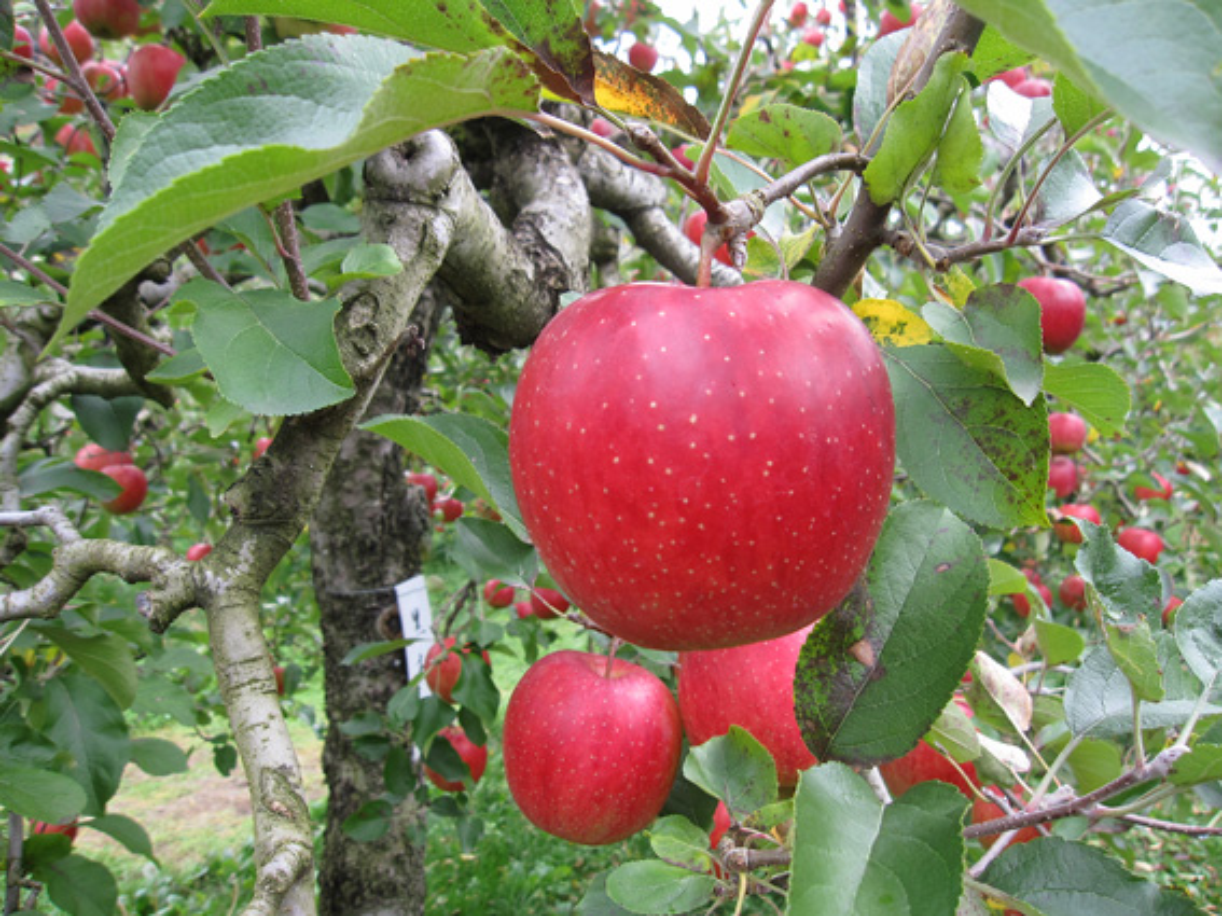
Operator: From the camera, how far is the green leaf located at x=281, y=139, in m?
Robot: 0.192
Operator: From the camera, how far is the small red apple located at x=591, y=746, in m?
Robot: 0.440
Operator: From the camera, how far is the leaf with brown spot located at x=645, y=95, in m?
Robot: 0.257
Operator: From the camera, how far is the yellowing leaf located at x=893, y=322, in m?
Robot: 0.320
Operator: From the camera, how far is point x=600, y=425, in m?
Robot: 0.246
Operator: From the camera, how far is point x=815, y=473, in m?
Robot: 0.246
